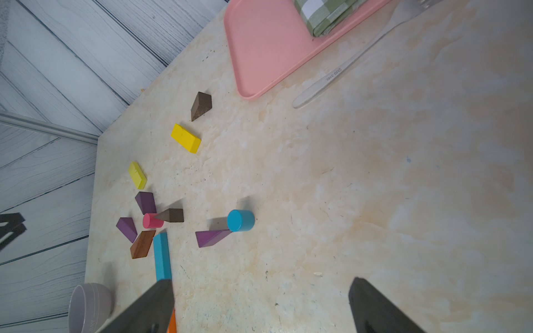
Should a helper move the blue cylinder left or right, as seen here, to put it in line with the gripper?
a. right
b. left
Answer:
a
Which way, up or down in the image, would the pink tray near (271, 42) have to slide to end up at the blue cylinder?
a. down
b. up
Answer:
a
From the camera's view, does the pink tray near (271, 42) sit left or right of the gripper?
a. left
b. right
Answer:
b
